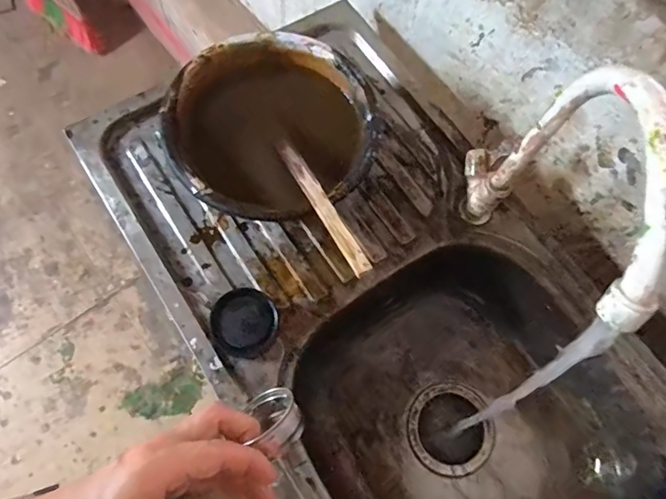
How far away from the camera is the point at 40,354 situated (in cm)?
118.5

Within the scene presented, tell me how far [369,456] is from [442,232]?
0.277 meters

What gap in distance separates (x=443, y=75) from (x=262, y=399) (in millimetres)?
494

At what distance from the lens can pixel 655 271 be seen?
0.804 feet

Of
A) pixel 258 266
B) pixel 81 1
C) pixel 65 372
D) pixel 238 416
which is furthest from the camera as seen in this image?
pixel 81 1

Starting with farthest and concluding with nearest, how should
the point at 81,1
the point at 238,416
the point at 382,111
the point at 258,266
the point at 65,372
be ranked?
the point at 81,1 → the point at 65,372 → the point at 382,111 → the point at 258,266 → the point at 238,416

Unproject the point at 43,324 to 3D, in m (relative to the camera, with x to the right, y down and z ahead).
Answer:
(-0.739, 0.191, 1.214)

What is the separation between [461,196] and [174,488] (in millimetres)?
425

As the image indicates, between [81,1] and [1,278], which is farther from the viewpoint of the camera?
[81,1]

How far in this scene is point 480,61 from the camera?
56.4 centimetres

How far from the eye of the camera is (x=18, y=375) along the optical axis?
3.820ft

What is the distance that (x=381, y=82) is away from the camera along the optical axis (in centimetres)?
62.0

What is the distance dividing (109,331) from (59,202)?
1.450 feet

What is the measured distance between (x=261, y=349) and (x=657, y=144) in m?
0.367

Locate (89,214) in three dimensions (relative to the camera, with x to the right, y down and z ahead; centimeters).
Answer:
(-67.2, -9.8, 131.3)

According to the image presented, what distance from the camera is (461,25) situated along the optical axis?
1.819 ft

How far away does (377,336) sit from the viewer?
0.606 meters

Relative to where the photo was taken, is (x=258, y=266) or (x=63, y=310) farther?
(x=63, y=310)

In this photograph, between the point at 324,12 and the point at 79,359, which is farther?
the point at 79,359

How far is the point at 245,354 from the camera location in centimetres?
47.1

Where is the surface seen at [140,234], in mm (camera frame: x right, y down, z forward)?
(-206, -16, 508)

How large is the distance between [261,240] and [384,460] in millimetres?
298

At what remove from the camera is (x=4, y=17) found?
1548 mm
